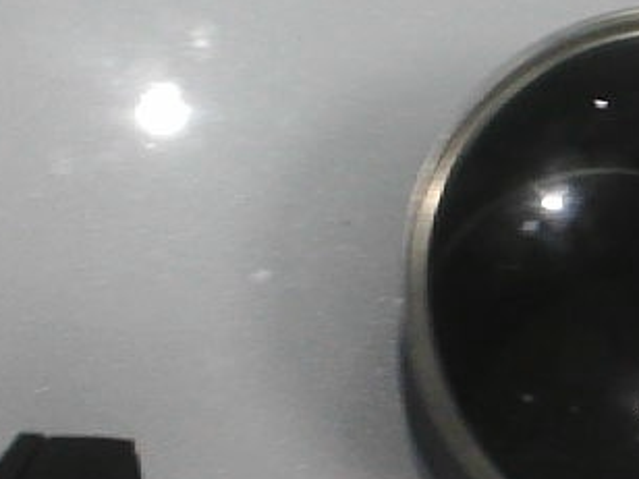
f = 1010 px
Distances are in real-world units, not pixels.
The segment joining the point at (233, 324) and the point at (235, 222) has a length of 39 mm.
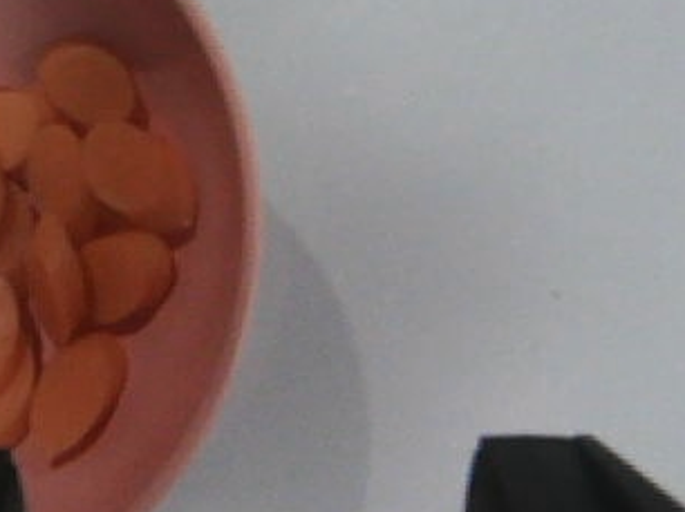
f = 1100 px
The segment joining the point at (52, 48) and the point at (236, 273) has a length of 77 mm.
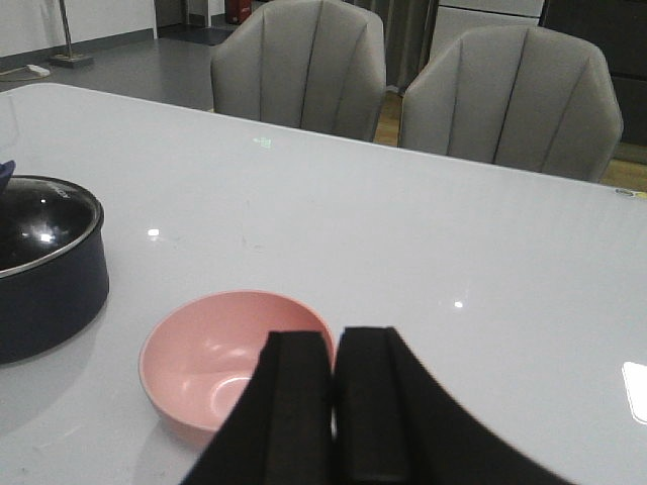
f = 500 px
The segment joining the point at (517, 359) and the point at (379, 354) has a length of 393 mm.
